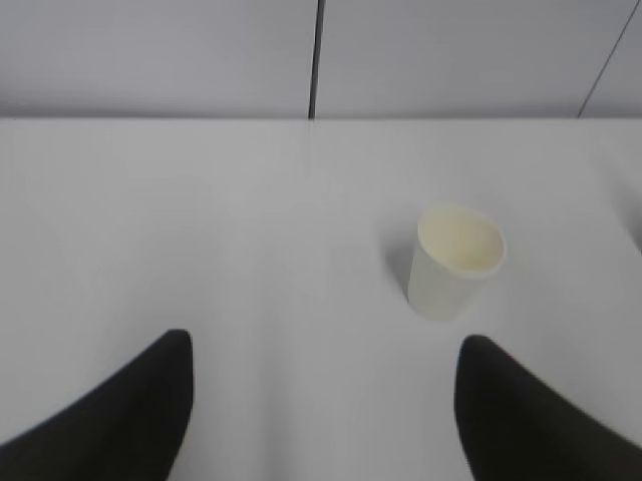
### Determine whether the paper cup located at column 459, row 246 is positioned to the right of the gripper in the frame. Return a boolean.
True

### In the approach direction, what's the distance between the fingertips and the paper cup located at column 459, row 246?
The paper cup located at column 459, row 246: 29.8 centimeters.

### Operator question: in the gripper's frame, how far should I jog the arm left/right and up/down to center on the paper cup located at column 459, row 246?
Move 11.8 centimeters right and 10.1 centimeters down.

